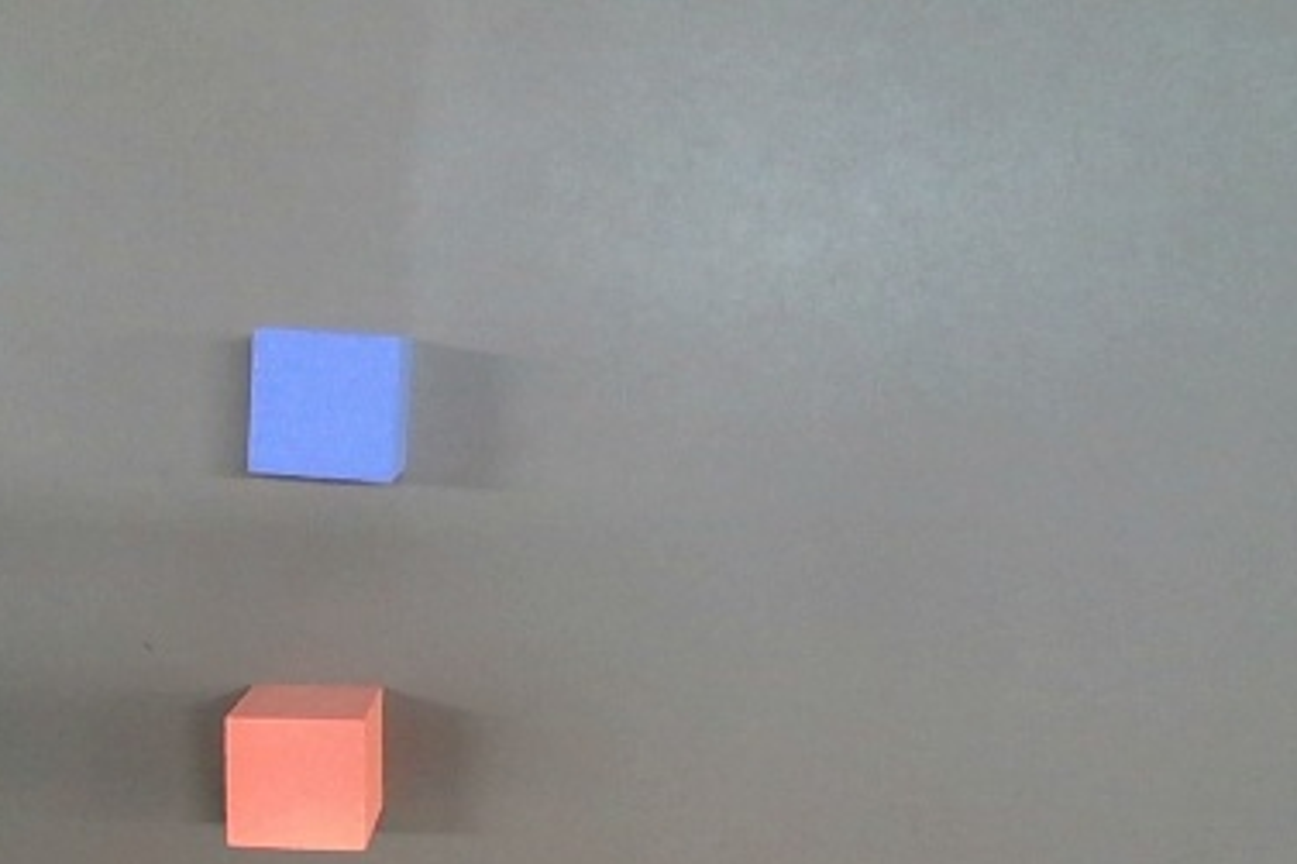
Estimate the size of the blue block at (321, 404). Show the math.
Real size ≈ 6.4 cm
Opposite edges: (252, 400), (407, 409)
Size in pixels = √((407 − 252)² + (409 − 400)²) = 155 px
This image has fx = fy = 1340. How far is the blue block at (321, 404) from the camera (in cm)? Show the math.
Depth = focal length × real size / size in pixels = 1340 × 6.4 / 155 = 55.3 cm
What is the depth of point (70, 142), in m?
0.59
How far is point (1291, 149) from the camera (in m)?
0.58
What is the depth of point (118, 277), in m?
0.60
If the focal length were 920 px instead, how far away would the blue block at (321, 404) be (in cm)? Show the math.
Depth = focal length × real size / size in pixels = 920 × 6.4 / 155 = 38.0 cm
